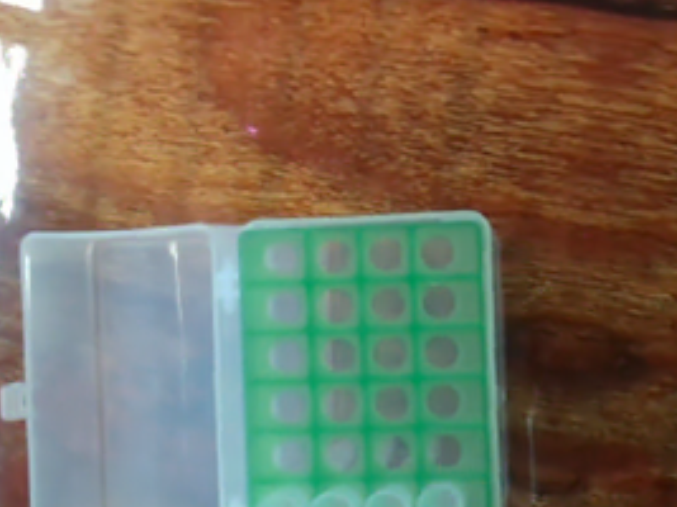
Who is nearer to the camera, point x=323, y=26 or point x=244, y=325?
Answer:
Point x=244, y=325, by the look of it.
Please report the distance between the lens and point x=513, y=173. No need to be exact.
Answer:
51 cm from the camera.
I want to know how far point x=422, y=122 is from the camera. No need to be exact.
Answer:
I'd estimate 52 cm.
